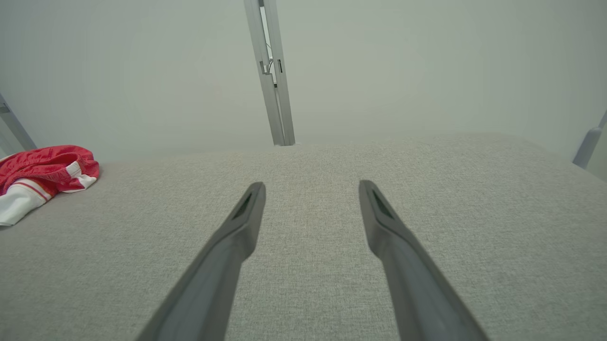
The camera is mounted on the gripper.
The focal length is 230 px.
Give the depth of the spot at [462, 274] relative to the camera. 199 millimeters
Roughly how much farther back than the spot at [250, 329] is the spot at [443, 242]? 46 millimeters
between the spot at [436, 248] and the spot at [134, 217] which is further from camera the spot at [134, 217]
